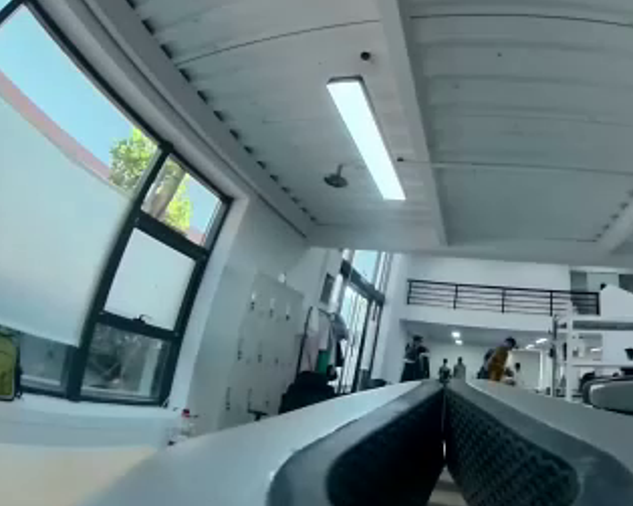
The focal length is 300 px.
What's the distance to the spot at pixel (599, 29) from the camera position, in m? Approximately 0.850m.
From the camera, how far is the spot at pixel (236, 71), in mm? Approximately 2175mm.
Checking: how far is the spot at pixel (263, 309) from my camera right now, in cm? Approximately 310.8cm.
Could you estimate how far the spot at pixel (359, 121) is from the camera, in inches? Approximately 68.4in.
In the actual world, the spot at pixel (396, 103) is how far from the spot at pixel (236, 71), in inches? Approximately 47.7in.
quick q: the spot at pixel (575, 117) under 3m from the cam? Yes.
